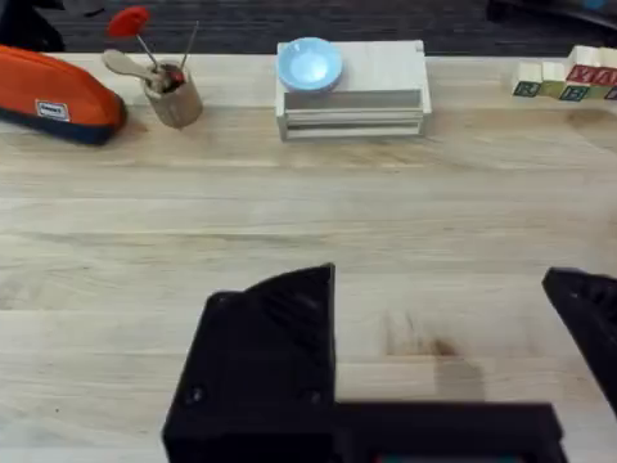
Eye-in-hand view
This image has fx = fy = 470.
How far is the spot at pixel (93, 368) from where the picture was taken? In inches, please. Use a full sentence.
Looking through the camera, the spot at pixel (93, 368) is about 19.9 in away.
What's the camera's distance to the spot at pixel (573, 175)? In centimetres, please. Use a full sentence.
The spot at pixel (573, 175) appears at a camera distance of 56.4 cm.
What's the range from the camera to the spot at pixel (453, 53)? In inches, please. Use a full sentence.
The spot at pixel (453, 53) is at a depth of 56.3 in.
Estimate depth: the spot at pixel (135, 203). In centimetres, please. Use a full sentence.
The camera is separated from the spot at pixel (135, 203) by 58.2 cm.
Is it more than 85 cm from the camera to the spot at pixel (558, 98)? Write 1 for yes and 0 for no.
0
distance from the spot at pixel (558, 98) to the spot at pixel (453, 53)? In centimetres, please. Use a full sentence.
distance from the spot at pixel (558, 98) to the spot at pixel (453, 53) is roughly 90.9 cm
